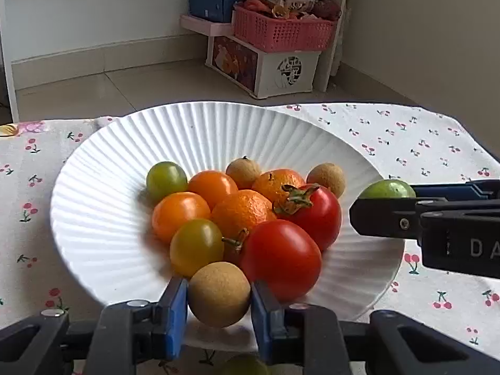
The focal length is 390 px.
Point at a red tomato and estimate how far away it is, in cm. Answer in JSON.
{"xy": [281, 256], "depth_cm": 17.8}
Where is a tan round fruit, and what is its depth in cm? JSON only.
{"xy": [219, 287], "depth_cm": 14.1}
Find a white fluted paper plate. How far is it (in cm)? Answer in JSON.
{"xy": [105, 240], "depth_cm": 20.7}
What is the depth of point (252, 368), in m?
0.166
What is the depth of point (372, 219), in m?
0.175
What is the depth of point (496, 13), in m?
0.742
